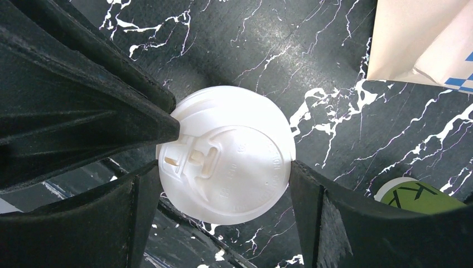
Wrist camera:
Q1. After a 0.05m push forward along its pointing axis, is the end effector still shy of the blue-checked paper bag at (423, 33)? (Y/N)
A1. Y.

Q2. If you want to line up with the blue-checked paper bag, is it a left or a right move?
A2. Right.

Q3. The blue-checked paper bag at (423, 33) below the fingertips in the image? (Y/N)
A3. N.

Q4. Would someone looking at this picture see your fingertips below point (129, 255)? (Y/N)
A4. N.

